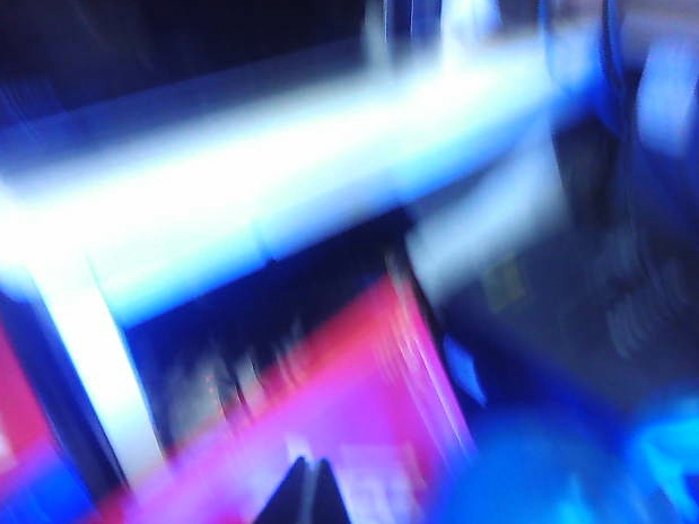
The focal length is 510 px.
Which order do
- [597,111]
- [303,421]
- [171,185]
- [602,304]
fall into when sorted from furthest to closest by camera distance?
[597,111] → [602,304] → [303,421] → [171,185]

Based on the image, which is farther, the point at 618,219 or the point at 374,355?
the point at 618,219

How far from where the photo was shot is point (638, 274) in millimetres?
639

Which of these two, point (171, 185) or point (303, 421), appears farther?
point (303, 421)

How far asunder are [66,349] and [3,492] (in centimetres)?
10.9

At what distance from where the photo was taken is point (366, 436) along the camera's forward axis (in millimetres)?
516

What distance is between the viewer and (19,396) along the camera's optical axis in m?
0.40

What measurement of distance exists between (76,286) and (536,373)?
1.490 ft

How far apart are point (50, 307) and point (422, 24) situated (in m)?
0.43

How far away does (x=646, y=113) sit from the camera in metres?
0.68

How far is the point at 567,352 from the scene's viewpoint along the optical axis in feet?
1.78

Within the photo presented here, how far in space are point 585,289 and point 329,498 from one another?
0.61 metres

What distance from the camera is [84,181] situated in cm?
37.4

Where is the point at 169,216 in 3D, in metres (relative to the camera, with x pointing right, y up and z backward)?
(-0.139, 0.035, -0.401)

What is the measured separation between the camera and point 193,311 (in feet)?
1.60

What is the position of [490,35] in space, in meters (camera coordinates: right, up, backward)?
(0.168, 0.269, -0.606)

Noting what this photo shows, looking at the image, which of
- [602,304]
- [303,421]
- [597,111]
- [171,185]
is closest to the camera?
[171,185]

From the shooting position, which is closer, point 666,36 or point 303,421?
point 303,421

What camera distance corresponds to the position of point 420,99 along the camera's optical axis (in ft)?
1.69

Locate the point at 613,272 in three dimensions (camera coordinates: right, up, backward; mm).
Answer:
(335, -14, -644)

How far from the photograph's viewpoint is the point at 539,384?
22.06 inches

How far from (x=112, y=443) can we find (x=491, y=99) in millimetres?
518

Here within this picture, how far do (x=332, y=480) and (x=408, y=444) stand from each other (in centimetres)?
48.8
